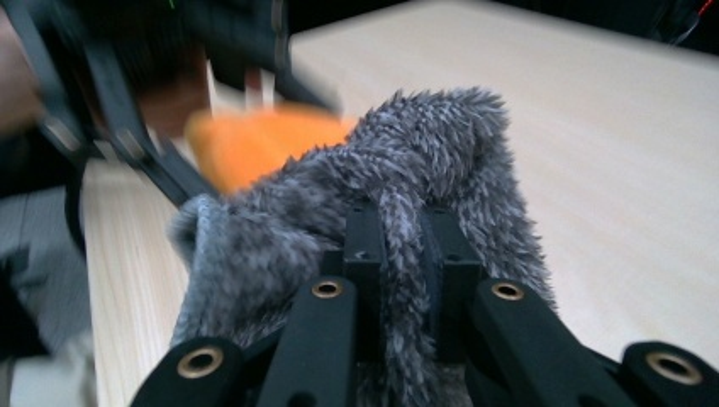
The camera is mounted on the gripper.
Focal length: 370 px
sensor-to-grey furry cover at <407, 178> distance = 8.8 centimetres
the spot at <394, 289> observed depth = 8.0 centimetres
depth at the spot at <251, 356> = 6.4 centimetres
